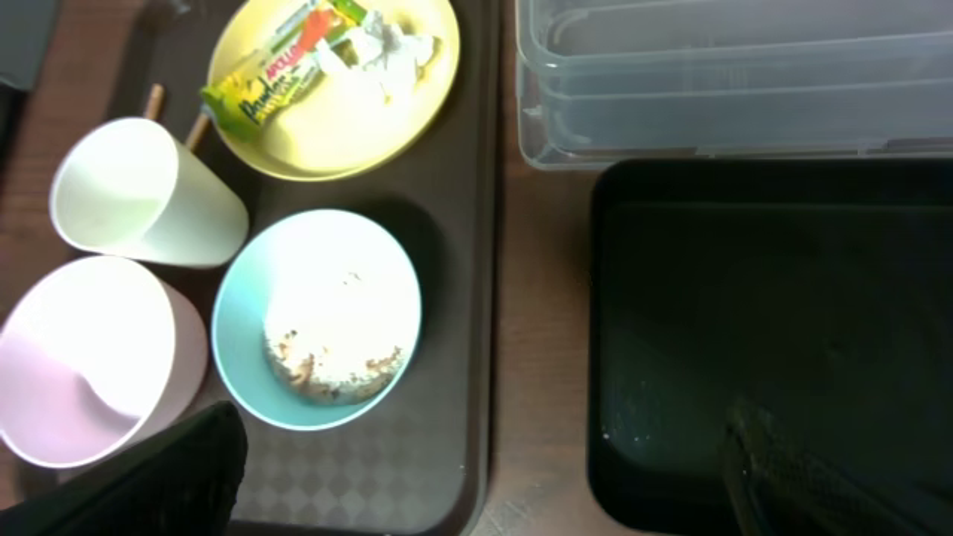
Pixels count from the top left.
> Operator question: how far should I jog the arm left/right and up/down to center on the yellow plate at (338, 133) (centimeters)?
9.5 left, then 1.5 up
> Would you say the black tray at (772, 262) is less than 10 cm from the gripper's fingertips? (Y/N)
N
> pointing line of jaws within 4 cm of the light blue bowl at (322, 243)
(Y/N)
N
> depth of the light blue bowl at (322, 243)
(in centimeters) Just the number.
30.0
> Looking at this frame, should the TCP go left to align with the dark brown serving tray at (381, 475)? (Y/N)
Y
> The yellow plate at (338, 133) — how far ahead of the fingertips along the approach axis (centimeters)? Just the number.
27.4
> Find the gripper-frame vertical offset from the pointing axis to the dark brown serving tray at (381, 475). (in centimeters)
15.6 down
